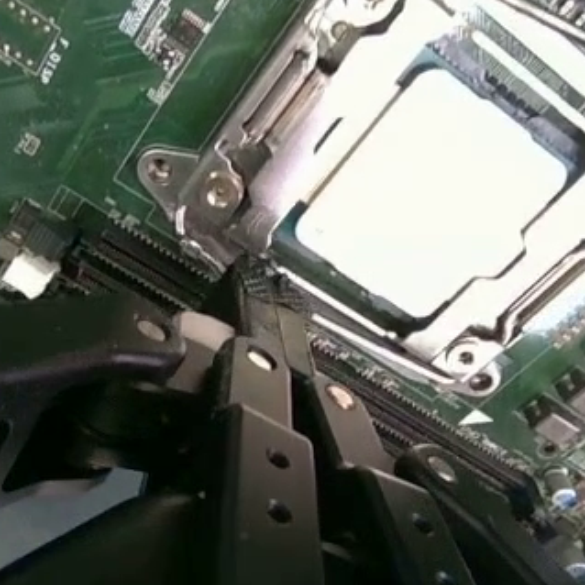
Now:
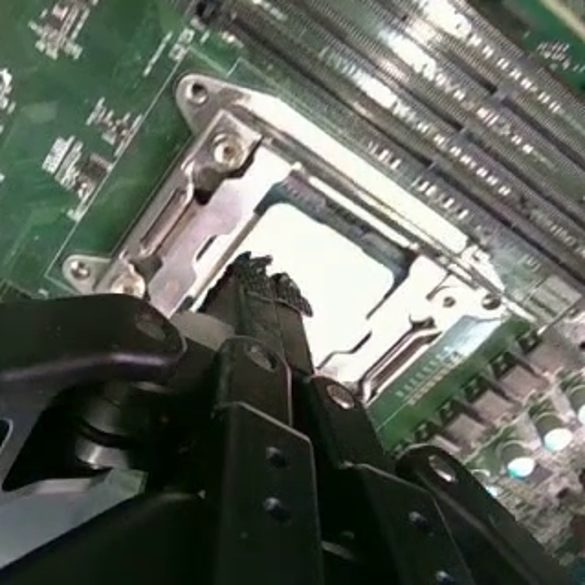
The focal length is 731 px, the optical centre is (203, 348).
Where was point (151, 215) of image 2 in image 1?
[259, 90]
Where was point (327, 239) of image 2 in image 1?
[486, 123]
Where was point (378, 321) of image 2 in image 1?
[536, 237]
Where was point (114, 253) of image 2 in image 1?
[206, 146]
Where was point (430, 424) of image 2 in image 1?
[576, 373]
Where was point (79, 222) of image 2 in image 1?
[162, 106]
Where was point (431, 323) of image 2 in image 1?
out of view
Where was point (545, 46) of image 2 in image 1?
out of view
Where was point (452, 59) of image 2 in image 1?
out of view
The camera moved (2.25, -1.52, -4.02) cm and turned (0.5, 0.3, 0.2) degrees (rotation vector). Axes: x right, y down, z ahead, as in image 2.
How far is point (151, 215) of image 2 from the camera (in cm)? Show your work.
Same point in image 1: (259, 90)
Lens distortion: small
Without the rotation = (259, 90) rotated by (-0.5, -0.3, -0.2) degrees = (254, 97)
Shift in y = 97 − 215 = -118 px
Pixels from centre = 97 − 348 = -251 px
Depth = (focal length × move down − pixels from centre × move ahead) / shift = (731 × (-1.52) − (-251) × (-4.02)) / (-118) = (-1111.12 − 1009.02) / (-118) = -2120.14 / (-118) = 18.0 cm
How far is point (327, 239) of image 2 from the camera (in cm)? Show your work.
Same point in image 1: (486, 123)
Lens distortion: small
Without the rotation = (486, 123) rotated by (-0.5, -0.3, -0.2) degrees = (480, 129)
Shift in x = 480 − 327 = 153 px
Pixels from centre = 480 − 203 = 277 px
Depth = (focal length × move right − pixels from centre × move ahead) / shift = (731 × 2.25 − 277 × (-4.02)) / 153 = (1644.75 − (-1113.54)) / 153 = 2758.29 / 153 = 18.0 cm
